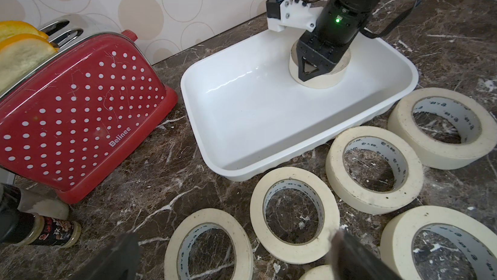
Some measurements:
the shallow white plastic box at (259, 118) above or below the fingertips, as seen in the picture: above
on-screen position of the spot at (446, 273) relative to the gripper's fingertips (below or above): below
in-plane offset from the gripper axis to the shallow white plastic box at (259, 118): 4.9 centimeters to the right, then 7.6 centimeters down
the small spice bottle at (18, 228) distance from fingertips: 34.3 centimeters
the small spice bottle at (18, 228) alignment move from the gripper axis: 28.7 centimeters to the left, then 14.4 centimeters down
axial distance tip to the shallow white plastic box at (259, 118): 30.1 centimeters
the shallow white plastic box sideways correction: 4.9 centimeters to the right
